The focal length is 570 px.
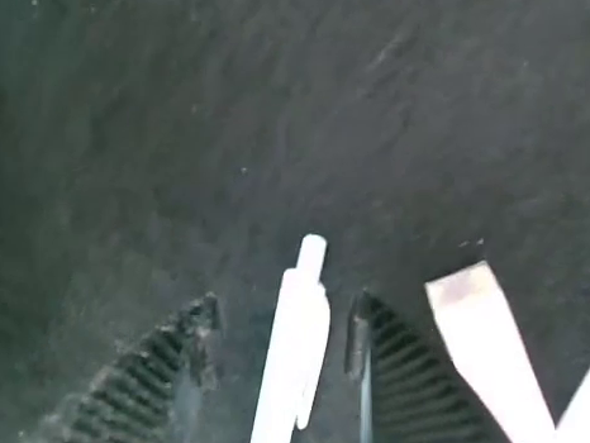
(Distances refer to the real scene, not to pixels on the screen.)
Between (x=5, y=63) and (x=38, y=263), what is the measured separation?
1.94 inches

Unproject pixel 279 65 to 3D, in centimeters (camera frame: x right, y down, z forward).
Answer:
(-0.4, -3.4, 12.6)

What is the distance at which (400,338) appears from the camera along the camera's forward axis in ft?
0.383

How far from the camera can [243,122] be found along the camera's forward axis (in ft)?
0.429

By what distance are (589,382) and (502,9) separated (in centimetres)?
9.9

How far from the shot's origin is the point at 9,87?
0.127 m

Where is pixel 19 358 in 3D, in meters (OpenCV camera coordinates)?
(-0.076, 0.038, 0.155)

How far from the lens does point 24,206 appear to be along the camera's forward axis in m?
0.138

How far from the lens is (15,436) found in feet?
0.541

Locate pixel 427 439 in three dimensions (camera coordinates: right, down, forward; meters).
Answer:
(0.021, 0.034, 0.091)

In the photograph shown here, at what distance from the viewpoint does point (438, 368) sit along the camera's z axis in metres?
0.108

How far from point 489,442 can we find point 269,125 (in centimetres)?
7.8

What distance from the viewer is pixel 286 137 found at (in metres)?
0.132

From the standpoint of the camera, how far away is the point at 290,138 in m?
0.132

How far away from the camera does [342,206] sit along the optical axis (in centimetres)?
13.9

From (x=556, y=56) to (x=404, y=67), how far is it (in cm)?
3.2

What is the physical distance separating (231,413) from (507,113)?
106 mm
